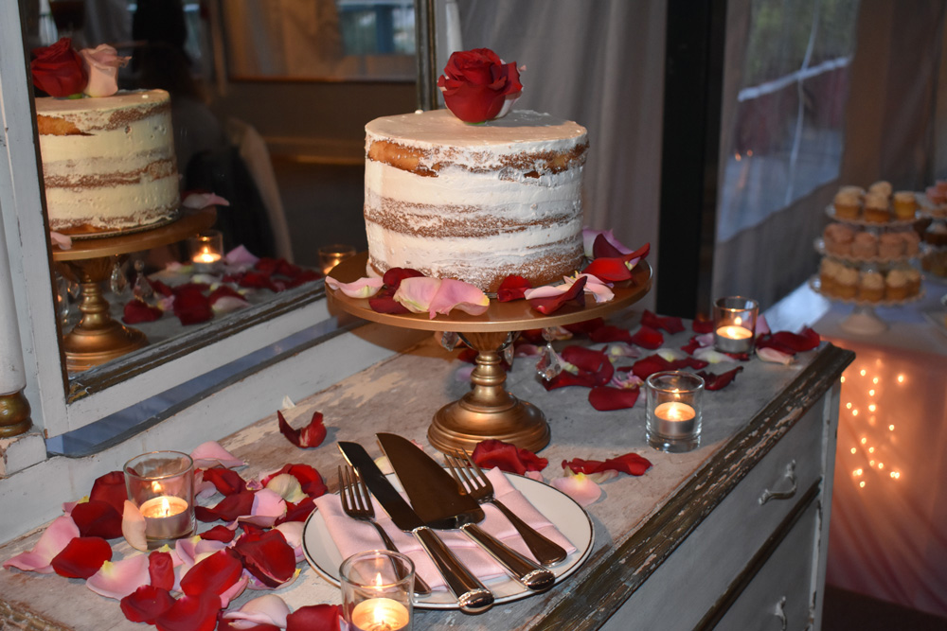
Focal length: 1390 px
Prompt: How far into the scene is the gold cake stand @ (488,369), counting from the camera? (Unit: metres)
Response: Approximately 1.36 m

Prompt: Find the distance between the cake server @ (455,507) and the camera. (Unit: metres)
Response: Approximately 1.17 m

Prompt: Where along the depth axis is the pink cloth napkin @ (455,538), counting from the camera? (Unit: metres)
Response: Approximately 1.14 m

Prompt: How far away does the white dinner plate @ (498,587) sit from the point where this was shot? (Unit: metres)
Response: Approximately 1.08 m

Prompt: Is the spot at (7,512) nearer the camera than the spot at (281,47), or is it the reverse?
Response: The spot at (7,512)

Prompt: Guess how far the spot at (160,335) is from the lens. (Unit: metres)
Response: Approximately 1.33 m

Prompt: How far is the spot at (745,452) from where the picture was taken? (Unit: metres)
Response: Approximately 1.34 m

